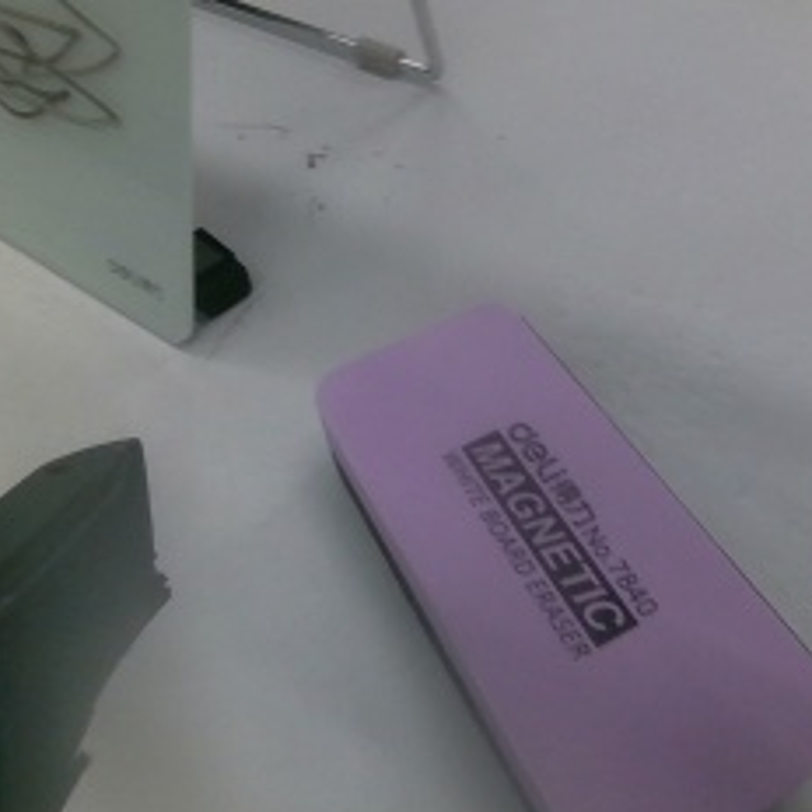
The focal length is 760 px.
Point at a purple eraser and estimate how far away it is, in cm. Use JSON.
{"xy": [659, 705], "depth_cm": 12.1}
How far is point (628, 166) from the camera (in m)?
0.24
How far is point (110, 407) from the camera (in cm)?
20.0
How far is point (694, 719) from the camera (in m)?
0.12
